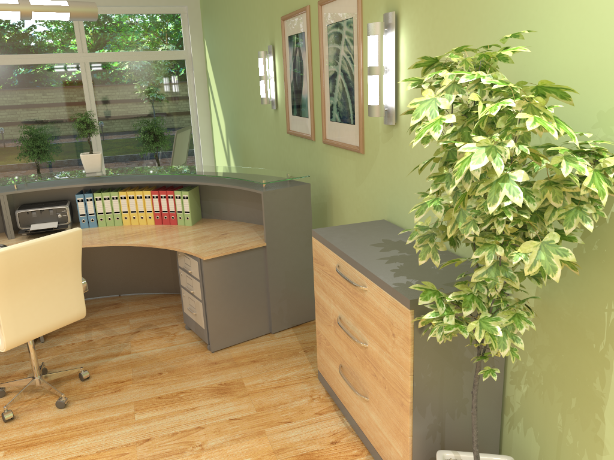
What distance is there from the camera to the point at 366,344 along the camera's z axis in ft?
8.17

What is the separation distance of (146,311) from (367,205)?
85.4 inches

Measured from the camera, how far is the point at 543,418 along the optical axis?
83.3 inches

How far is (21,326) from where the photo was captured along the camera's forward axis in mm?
2882

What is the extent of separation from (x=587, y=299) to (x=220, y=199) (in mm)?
3083

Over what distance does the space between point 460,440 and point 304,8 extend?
10.3 feet

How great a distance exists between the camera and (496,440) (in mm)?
2373

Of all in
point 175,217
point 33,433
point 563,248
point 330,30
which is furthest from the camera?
point 175,217

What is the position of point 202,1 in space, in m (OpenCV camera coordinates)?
(-1.61, -3.53, 8.21)

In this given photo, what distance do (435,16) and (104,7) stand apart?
717 cm

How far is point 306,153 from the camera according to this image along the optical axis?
4453mm

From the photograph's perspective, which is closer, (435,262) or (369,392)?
(435,262)

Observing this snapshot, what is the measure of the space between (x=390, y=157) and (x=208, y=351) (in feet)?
6.06

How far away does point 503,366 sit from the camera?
2275 millimetres

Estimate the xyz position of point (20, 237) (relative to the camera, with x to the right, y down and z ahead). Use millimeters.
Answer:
(-2237, 59, 4155)

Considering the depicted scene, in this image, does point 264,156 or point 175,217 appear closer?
point 175,217

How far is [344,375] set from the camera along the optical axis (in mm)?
2764

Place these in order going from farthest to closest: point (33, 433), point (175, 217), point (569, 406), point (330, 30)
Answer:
point (175, 217)
point (330, 30)
point (33, 433)
point (569, 406)

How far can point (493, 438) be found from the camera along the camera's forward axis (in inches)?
93.0

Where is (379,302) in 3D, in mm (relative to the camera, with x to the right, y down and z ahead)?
(312, 312, 2298)

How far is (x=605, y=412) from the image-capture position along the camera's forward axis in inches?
71.4

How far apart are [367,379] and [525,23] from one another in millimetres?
1669

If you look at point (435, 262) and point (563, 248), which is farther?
point (435, 262)
